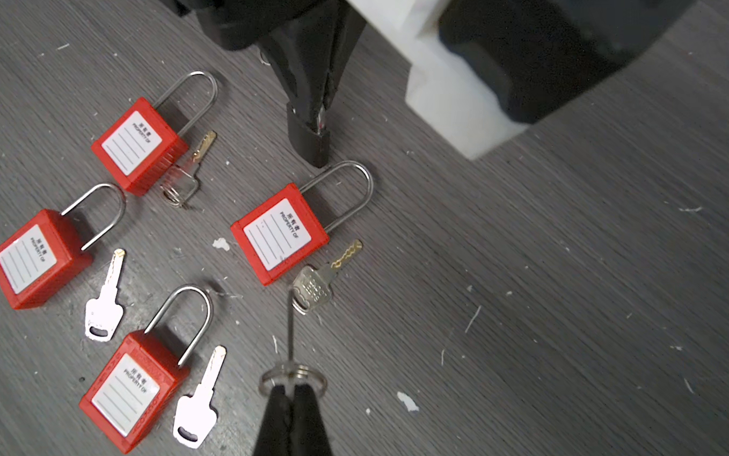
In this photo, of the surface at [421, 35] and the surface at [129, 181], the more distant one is the surface at [129, 181].
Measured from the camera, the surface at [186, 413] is 8.0 inches away.
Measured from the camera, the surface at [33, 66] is 8.4 inches away.
